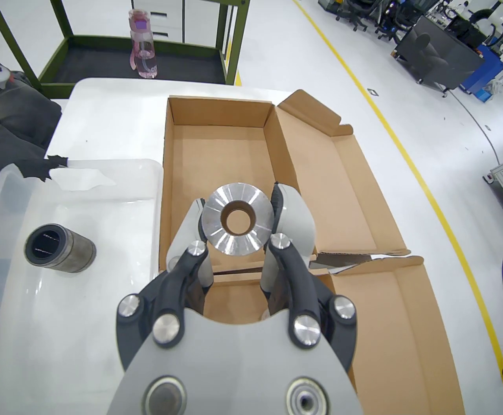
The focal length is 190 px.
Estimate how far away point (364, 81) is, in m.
2.00
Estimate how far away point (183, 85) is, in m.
0.47
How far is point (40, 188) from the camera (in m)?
0.26
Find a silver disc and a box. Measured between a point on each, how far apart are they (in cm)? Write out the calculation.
Silver disc: at (234, 196), depth ≈ 11.3 cm
Box: at (297, 143), depth ≈ 37.2 cm
Offset in the image plane ≈ 15.6 cm
Depth offset = 37.2 − 11.3 = 25.9 cm
Straight-line distance = √(offset in the image plane² + depth offset²) = √(15.6² + 25.9²) = 30.2 cm
